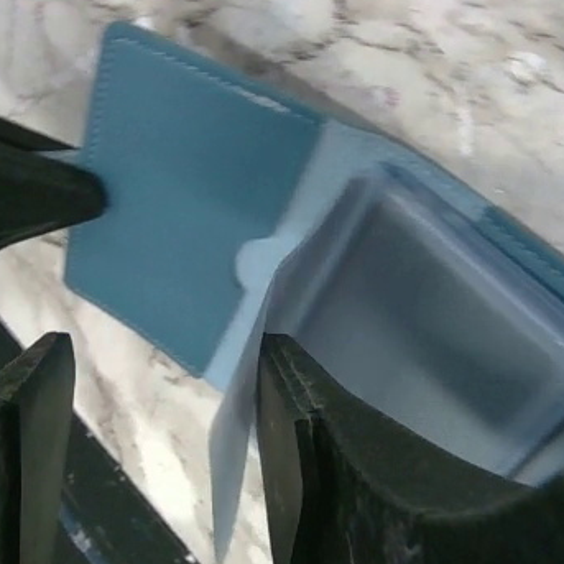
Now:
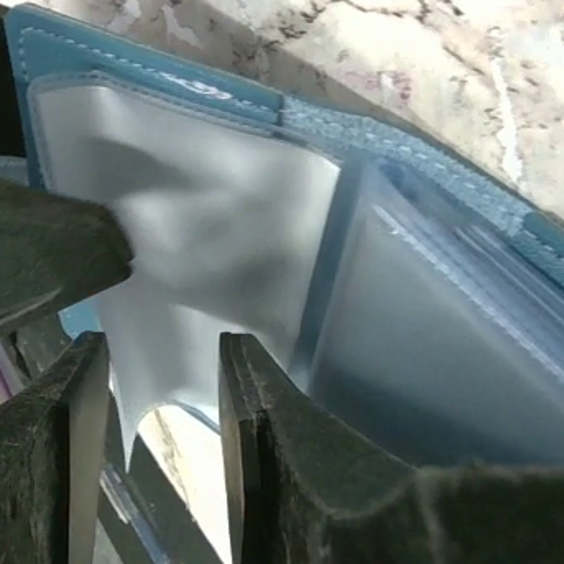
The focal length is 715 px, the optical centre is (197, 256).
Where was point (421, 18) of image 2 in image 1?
[411, 53]
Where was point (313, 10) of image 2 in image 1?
[324, 42]
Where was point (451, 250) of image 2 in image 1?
[425, 202]
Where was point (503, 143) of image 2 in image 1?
[462, 135]
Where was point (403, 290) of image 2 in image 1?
[388, 232]
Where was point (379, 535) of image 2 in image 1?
on the gripper
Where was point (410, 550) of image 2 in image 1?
on the gripper
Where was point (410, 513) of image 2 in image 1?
on the gripper
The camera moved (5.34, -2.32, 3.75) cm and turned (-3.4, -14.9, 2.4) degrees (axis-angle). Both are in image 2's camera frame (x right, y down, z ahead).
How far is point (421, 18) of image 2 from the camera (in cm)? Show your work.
Match in image 1: (411, 53)
Lens distortion: small
Without the rotation = (411, 53) rotated by (3.4, 14.9, -2.4) degrees = (632, -37)
Parallax in x = 632 − 421 = 211 px
Pixels from centre = 632 − 197 = 435 px
Depth = (focal length × move right − pixels from centre × move ahead) ÷ parallax = (715 × 5.34 − 435 × 3.75) ÷ 211 = (3818.1 − 1631.25) ÷ 211 = 2186.85 ÷ 211 = 10.4 cm
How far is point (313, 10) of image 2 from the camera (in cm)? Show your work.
Match in image 1: (324, 42)
Lens distortion: small
Without the rotation = (324, 42) rotated by (3.4, 14.9, -2.4) degrees = (524, -36)
Parallax in x = 524 − 313 = 211 px
Pixels from centre = 524 − 197 = 327 px
Depth = (focal length × move right − pixels from centre × move ahead) ÷ parallax = (715 × 5.34 − 327 × 3.75) ÷ 211 = (3818.1 − 1226.25) ÷ 211 = 2591.85 ÷ 211 = 12.3 cm
